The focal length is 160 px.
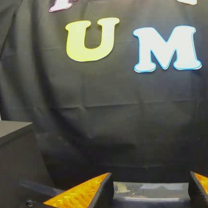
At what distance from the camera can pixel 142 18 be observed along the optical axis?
80.6cm

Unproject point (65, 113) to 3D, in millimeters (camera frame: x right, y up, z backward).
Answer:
(-220, -58, -882)

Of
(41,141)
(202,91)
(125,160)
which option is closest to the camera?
(202,91)

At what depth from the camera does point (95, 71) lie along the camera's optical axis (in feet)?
2.797

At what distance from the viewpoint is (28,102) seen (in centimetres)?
90.9

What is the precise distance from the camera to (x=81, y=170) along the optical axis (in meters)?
0.902

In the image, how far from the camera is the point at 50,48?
886 mm

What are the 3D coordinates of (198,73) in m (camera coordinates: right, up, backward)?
(0.484, 0.198, -0.725)

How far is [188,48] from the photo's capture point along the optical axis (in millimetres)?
731

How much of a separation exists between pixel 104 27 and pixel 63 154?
34.96 inches

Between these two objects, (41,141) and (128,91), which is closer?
(128,91)

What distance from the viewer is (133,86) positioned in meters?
0.804

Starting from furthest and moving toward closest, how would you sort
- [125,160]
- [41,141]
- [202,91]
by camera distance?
[41,141] → [125,160] → [202,91]

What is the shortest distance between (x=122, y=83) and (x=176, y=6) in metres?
0.671

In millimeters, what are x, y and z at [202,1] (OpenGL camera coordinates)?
(581, 848, -718)

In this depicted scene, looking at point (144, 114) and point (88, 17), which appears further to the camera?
point (88, 17)

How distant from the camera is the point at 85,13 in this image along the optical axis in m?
0.880

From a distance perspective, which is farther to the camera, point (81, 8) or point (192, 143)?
point (81, 8)

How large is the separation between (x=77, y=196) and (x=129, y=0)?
3.704 ft

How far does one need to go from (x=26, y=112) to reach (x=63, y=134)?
29.1 centimetres

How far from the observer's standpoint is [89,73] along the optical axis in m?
0.858

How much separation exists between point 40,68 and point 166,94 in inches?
29.41

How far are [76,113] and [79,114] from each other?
0.72 inches
